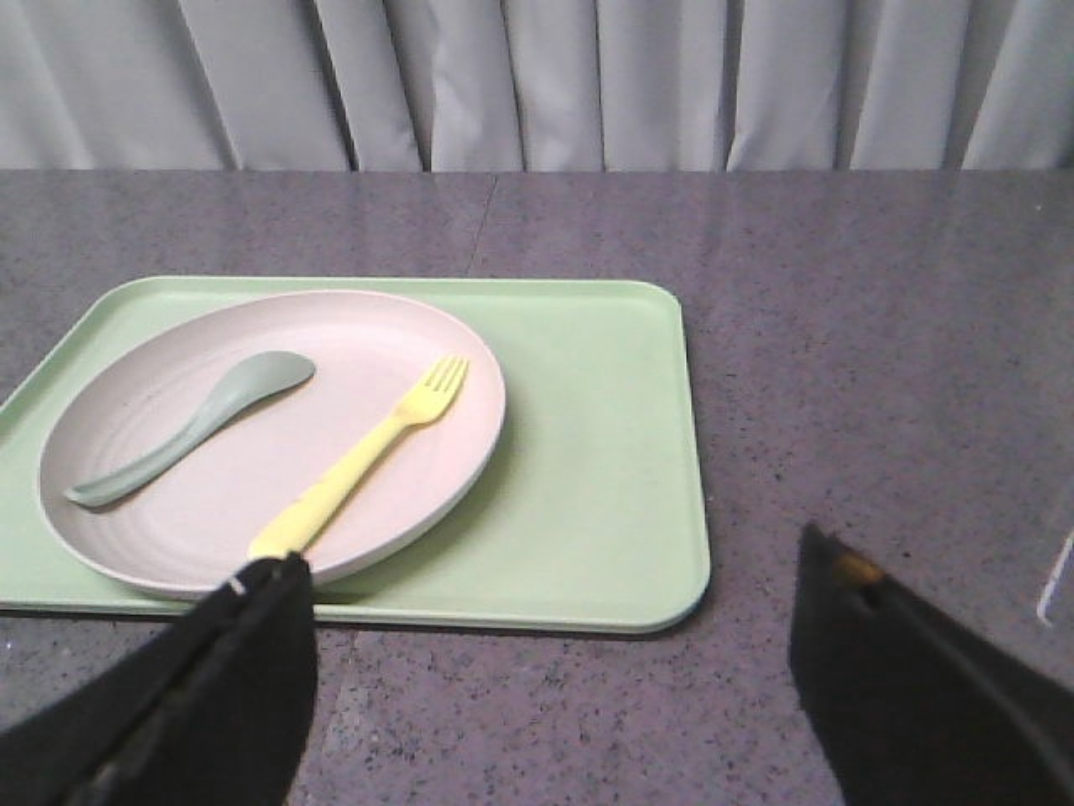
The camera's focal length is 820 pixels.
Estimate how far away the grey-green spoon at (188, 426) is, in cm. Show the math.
Actual size ~ 13.9 cm
Edge pixels: (73, 501), (298, 355)
Apparent size = sqrt((298 - 73)**2 + (501 - 355)**2) = 268 px
Distance from the camera = focal length * actual size / apparent size = 820 * 13.9 / 268 = 42.5 cm
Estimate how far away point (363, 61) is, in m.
0.677
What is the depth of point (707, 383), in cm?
47.4
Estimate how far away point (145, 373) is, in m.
0.463
